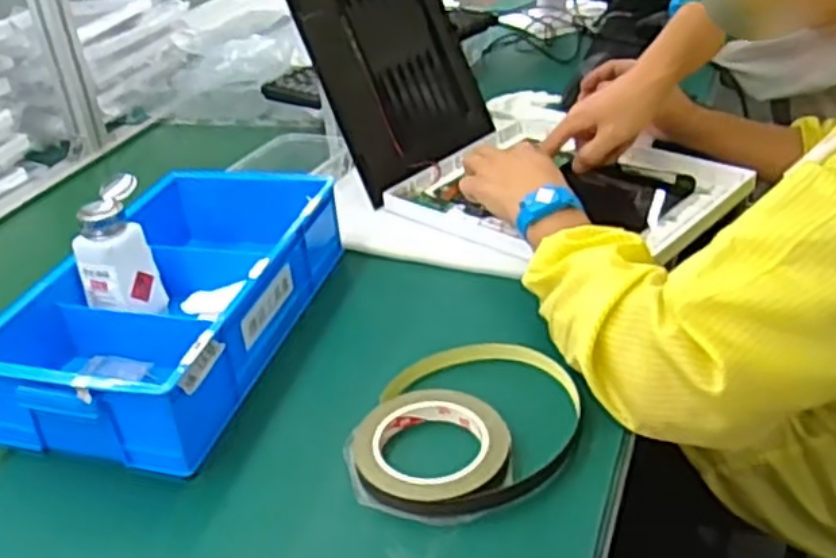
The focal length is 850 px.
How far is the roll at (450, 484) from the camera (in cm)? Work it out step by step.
Edges: (350, 446), (511, 446)
True span ≈ 11.7 cm
Apparent span = 511 - 350 = 161 px
Distance = focal length × true span / apparent span = 850 × 11.7 / 161 = 61.8 cm
